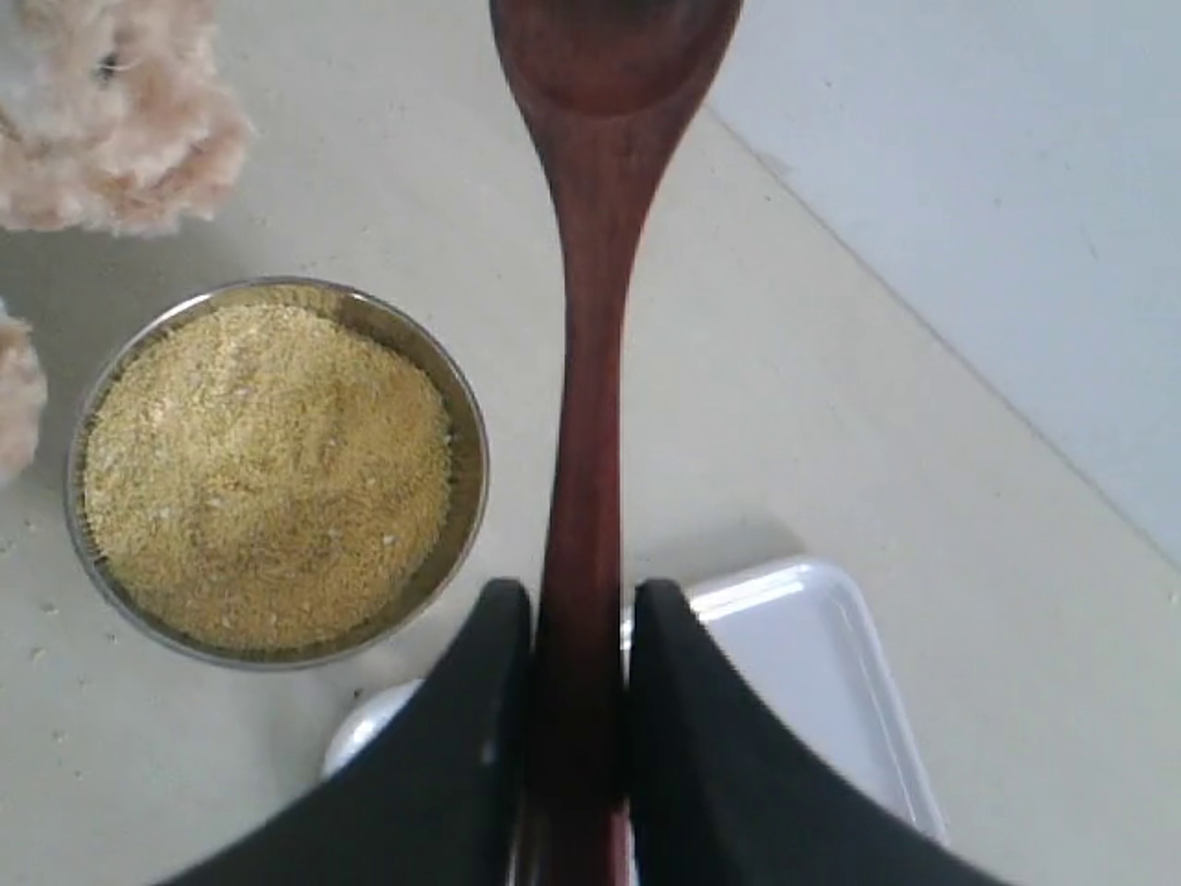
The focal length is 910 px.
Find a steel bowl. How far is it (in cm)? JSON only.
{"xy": [358, 312], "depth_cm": 34.0}
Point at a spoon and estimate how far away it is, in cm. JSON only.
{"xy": [609, 78], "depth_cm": 13.5}
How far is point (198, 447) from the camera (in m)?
0.31
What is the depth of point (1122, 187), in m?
0.40
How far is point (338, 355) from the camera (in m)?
0.35
